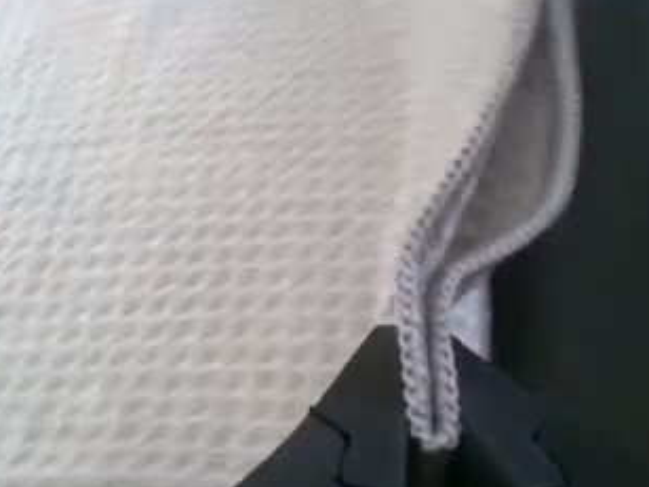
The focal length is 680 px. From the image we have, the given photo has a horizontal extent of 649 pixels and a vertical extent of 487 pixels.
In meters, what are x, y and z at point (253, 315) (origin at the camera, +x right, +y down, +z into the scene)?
(-0.016, 0.017, 0.160)

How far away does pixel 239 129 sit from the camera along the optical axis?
0.628ft

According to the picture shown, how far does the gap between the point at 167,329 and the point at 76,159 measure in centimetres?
6.3

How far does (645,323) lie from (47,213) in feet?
0.506

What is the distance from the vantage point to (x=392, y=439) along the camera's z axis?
0.069 m

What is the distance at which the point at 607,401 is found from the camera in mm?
148

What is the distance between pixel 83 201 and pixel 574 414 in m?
0.135

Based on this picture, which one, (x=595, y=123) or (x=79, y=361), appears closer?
(x=79, y=361)

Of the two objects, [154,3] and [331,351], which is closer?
[331,351]

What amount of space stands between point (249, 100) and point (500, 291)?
0.292ft

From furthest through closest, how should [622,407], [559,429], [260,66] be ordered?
[260,66], [622,407], [559,429]

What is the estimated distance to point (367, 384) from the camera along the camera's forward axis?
0.082m

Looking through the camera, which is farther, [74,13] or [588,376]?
[74,13]

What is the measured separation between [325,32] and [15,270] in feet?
0.360

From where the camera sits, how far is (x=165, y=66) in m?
0.209

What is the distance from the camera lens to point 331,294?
0.158 meters

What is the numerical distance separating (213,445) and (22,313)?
0.063 m

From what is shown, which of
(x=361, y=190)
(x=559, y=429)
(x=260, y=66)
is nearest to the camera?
(x=559, y=429)

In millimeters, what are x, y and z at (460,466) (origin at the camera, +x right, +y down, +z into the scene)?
(15, 25, 75)

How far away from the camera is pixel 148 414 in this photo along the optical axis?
0.498 ft

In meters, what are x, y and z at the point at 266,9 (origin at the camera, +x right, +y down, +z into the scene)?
(-0.018, -0.074, 0.216)

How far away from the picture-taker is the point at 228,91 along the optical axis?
20.0cm

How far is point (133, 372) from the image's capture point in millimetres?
158
